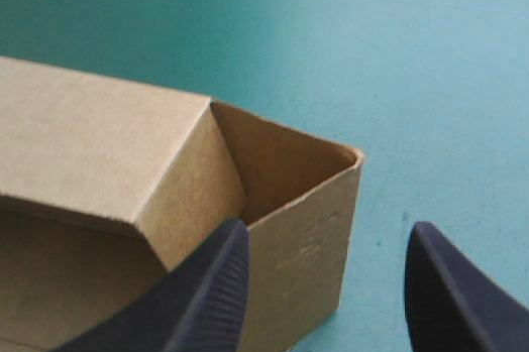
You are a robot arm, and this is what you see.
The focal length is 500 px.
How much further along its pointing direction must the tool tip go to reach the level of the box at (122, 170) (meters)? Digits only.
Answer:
0.141
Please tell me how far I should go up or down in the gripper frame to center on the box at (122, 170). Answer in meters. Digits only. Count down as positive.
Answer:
0.046
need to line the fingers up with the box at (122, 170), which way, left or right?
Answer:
left
